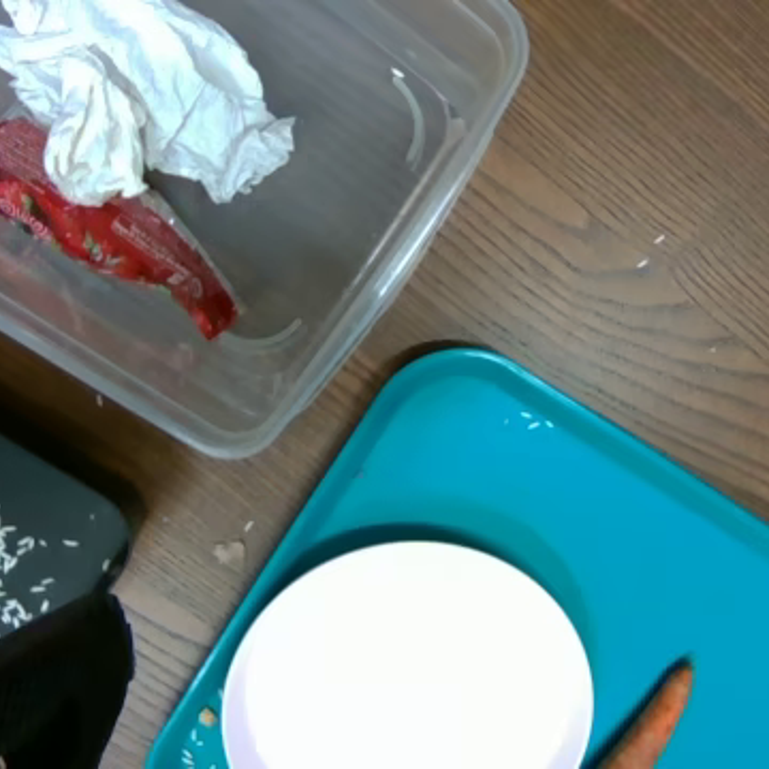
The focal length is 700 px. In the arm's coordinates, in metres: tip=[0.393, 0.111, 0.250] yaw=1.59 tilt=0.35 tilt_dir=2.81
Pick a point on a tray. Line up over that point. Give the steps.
Tray: at (483, 466)
Where the gripper would land: (396, 391)
Offset right in the picture ≈ 0.044 m
Offset up in the picture ≈ -0.040 m
Picture right, in the arm's axes = (cos(yaw), sin(yaw)) = (cos(1.59), sin(1.59)) = (-0.019, 1.000)
Picture up, in the arm's axes = (-sin(yaw), cos(yaw)) = (-1.000, -0.019)
Move = offset right × picture right + offset up × picture up = 0.044 × (-0.019, 1.000) + (-0.040) × (-1.000, -0.019) = (0.039, 0.045) m
Goal = tip + move = (0.393, 0.111) + (0.039, 0.045) = (0.432, 0.156) m
Length of the move = √(0.039² + 0.045²) = 0.060 m
Lined up to begin with (within 0.02 m)? 0.060 ≥ 0.02, so no
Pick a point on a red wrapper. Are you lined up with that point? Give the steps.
Red wrapper: at (116, 236)
Where the gripper would land: (396, 391)
Offset right in the picture ≈ -0.120 m
Offset up in the picture ≈ 0.070 m
Picture right, in the arm's axes = (cos(yaw), sin(yaw)) = (cos(1.59), sin(1.59)) = (-0.019, 1.000)
Picture up, in the arm's axes = (-sin(yaw), cos(yaw)) = (-1.000, -0.019)
Move = offset right × picture right + offset up × picture up = -0.120 × (-0.019, 1.000) + 0.070 × (-1.000, -0.019) = (-0.068, -0.121) m
Goal = tip + move = (0.393, 0.111) + (-0.068, -0.121) = (0.325, -0.010) m
Length of the move = √((-0.068)² + (-0.121)²) = 0.139 m
Lined up (within 0.02 m)? 0.139 ≥ 0.02, so no
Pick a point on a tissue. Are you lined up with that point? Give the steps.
Tissue: at (135, 77)
Where the gripper would land: (396, 391)
Offset right in the picture ≈ -0.106 m
Offset up in the picture ≈ 0.131 m
Picture right, in the arm's axes = (cos(yaw), sin(yaw)) = (cos(1.59), sin(1.59)) = (-0.019, 1.000)
Picture up, in the arm's axes = (-sin(yaw), cos(yaw)) = (-1.000, -0.019)
Move = offset right × picture right + offset up × picture up = -0.106 × (-0.019, 1.000) + 0.131 × (-1.000, -0.019) = (-0.129, -0.108) m
Goal = tip + move = (0.393, 0.111) + (-0.129, -0.108) = (0.264, 0.003) m
Length of the move = √((-0.129)² + (-0.108)²) = 0.168 m
Lined up (within 0.02 m)? 0.168 ≥ 0.02, so no
